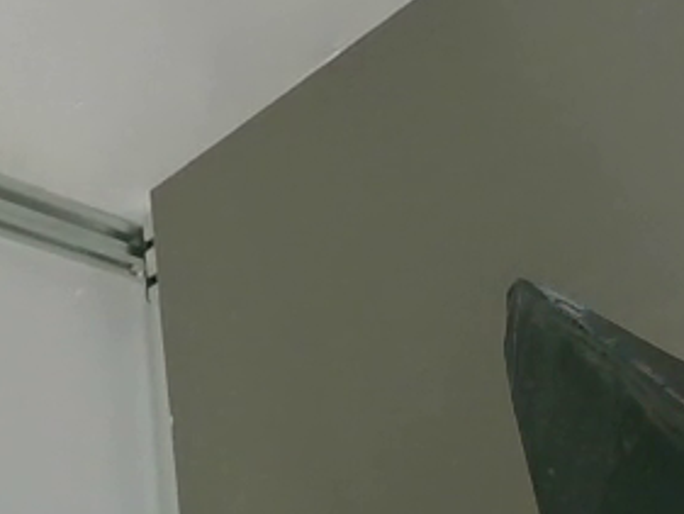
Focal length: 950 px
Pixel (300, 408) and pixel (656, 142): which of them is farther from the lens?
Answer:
Pixel (300, 408)
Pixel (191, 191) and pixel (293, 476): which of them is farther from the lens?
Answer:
Pixel (191, 191)
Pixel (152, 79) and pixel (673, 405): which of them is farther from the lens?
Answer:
Pixel (152, 79)
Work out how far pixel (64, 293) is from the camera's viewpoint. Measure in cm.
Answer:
65.6 cm
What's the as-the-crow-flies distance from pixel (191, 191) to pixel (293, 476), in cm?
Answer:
21.9 cm
